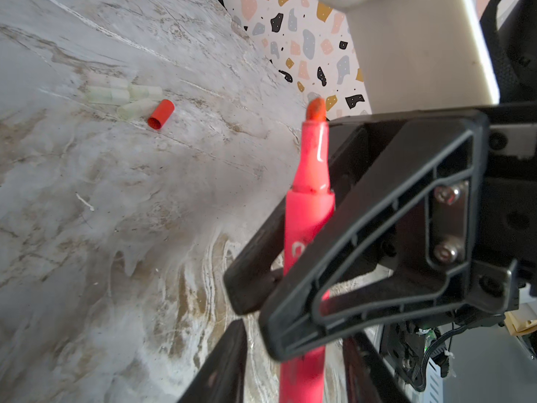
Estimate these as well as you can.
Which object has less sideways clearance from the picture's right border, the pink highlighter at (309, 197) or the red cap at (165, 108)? the pink highlighter
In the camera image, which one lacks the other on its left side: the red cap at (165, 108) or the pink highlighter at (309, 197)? the red cap
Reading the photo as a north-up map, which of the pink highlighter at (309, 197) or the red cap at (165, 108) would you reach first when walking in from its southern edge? the pink highlighter
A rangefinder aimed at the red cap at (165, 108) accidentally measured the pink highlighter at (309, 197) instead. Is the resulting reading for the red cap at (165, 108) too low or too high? too low
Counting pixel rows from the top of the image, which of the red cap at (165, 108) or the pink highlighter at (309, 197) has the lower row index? the red cap
